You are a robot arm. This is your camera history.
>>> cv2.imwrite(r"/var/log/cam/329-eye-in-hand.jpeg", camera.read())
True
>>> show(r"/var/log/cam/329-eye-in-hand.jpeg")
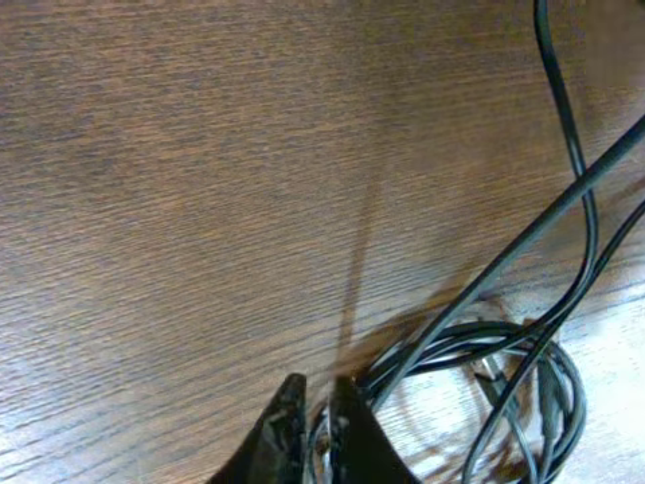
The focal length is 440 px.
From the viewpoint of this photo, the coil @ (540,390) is 19.6 centimeters away.
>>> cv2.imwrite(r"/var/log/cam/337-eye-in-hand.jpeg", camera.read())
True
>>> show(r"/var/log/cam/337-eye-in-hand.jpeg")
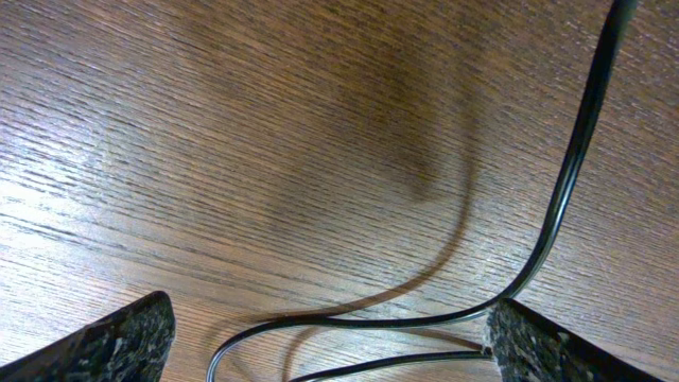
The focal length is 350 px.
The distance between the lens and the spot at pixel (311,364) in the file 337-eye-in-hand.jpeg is 15.3 centimeters.
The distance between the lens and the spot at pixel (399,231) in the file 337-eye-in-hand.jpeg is 11.8 centimeters.
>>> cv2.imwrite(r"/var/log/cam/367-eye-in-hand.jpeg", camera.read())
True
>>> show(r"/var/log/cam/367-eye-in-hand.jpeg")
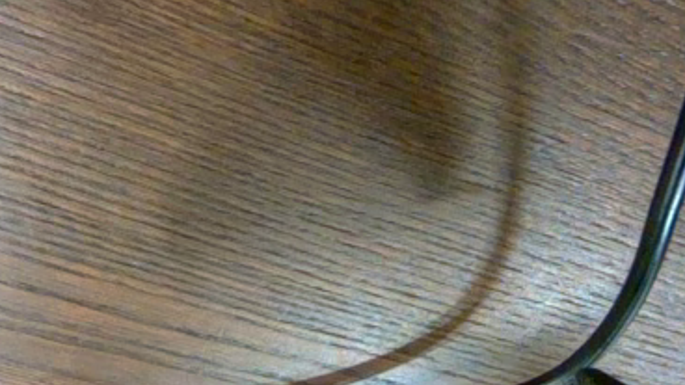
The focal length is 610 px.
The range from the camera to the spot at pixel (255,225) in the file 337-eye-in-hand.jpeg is 11.7 centimeters.
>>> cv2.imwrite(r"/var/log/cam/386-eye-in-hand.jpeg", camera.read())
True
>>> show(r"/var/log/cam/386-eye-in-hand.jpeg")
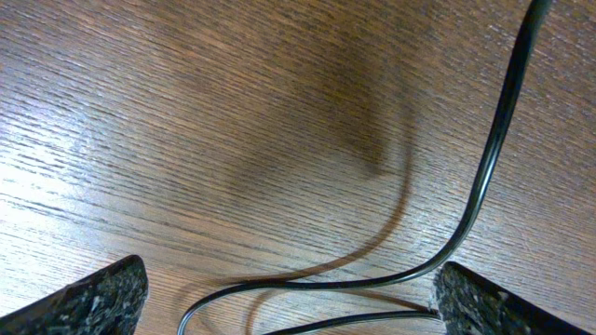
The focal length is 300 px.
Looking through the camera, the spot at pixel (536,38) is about 9.1 centimeters away.
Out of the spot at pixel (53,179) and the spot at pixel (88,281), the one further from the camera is the spot at pixel (53,179).
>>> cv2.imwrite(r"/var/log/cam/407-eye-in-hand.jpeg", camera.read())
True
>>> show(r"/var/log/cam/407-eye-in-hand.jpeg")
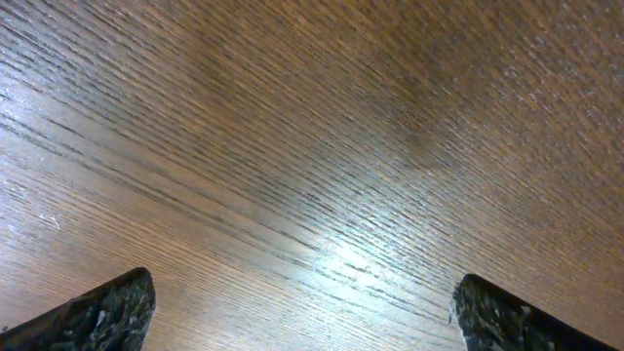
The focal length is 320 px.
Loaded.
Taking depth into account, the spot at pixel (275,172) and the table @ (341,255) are 4.7 centimeters apart.
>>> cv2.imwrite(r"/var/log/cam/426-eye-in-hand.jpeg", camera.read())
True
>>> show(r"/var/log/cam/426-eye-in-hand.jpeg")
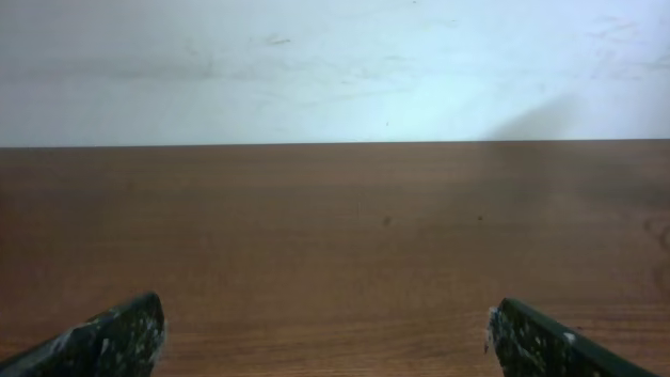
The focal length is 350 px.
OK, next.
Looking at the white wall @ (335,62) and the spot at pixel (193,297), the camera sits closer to the spot at pixel (193,297).
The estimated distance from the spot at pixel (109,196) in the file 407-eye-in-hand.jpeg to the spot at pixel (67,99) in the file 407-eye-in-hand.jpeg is 3.6 centimeters.
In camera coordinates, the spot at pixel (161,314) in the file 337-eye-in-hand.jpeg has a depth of 8.7 centimeters.
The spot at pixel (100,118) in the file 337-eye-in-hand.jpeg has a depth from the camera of 9.9 centimeters.
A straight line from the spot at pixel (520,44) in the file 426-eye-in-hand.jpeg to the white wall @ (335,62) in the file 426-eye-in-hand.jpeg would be 30.3 centimeters long.
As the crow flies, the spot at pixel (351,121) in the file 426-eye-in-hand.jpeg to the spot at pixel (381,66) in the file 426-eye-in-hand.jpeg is 10.3 centimeters.
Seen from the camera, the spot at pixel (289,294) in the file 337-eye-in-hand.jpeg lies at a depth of 13.2 centimeters.
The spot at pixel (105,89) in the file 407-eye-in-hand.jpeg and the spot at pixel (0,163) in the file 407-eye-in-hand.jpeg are 5.2 centimeters apart.
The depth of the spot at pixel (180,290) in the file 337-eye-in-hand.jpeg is 13.1 centimeters.
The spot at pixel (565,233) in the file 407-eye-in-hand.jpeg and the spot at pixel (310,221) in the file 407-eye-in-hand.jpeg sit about 10.2 centimeters from each other.
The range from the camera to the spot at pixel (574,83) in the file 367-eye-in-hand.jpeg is 10.5 centimeters.
